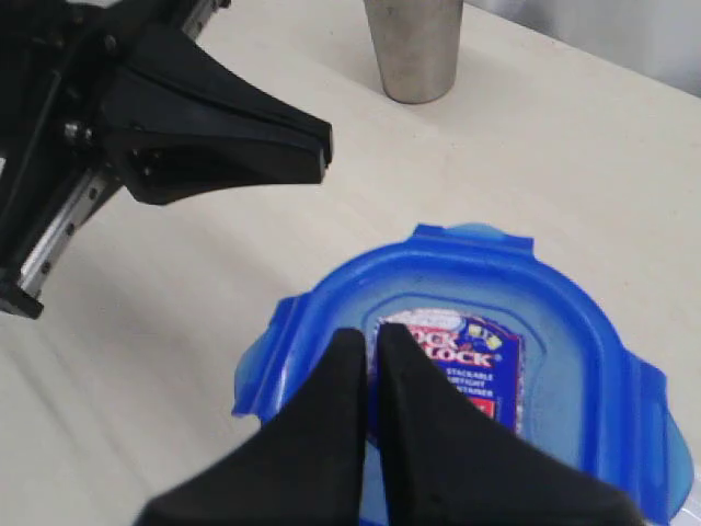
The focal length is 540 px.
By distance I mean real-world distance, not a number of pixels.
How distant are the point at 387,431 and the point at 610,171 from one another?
341 mm

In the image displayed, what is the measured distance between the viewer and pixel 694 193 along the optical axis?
359 millimetres

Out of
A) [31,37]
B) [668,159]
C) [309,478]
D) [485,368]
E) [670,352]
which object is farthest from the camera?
[668,159]

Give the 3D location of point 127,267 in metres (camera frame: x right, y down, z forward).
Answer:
(-0.161, 0.019, 0.393)

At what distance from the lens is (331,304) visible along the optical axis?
0.467ft

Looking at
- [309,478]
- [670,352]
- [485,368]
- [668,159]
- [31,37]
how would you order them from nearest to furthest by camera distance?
[309,478]
[485,368]
[31,37]
[670,352]
[668,159]

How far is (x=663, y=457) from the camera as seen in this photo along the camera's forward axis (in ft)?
0.341

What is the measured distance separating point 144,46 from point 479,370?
0.491 ft

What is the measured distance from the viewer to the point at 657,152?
0.384 metres

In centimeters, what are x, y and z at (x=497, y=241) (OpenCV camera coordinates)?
(4.1, 0.0, 15.0)

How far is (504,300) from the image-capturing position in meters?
0.138

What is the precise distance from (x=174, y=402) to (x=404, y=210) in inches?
7.72

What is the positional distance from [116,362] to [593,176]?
343mm

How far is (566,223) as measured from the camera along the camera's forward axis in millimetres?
360

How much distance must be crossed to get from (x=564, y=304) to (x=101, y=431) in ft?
0.952

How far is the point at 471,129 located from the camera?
1.398 ft

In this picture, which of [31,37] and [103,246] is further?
[103,246]

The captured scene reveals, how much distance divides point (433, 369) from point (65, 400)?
1.041ft

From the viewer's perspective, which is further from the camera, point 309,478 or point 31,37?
point 31,37

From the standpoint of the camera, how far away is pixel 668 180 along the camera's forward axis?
368 mm

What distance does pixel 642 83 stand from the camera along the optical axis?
1.405 ft

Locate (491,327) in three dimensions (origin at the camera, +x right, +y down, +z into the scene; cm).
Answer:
(3.4, 2.1, 13.2)
